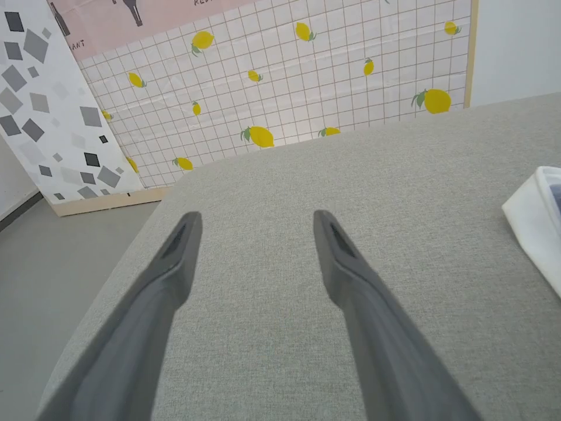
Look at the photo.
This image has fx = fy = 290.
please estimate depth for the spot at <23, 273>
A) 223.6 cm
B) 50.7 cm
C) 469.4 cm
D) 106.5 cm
D)

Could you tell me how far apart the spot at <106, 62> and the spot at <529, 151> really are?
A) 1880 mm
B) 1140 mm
B)

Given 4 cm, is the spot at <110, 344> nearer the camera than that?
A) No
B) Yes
A)

